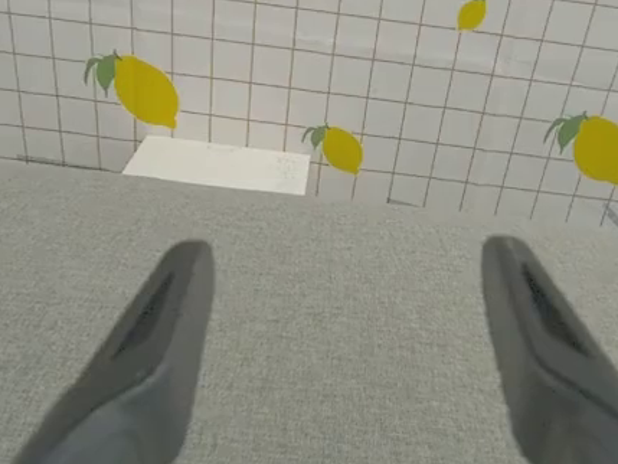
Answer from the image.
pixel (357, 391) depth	272 millimeters
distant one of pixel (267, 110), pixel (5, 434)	pixel (267, 110)
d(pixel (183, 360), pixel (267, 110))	833 millimeters
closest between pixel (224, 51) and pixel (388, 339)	pixel (388, 339)
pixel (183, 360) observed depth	91 millimeters
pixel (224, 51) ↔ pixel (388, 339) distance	640 millimeters
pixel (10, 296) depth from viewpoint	305 millimeters
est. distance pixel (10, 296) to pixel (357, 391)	155 millimeters
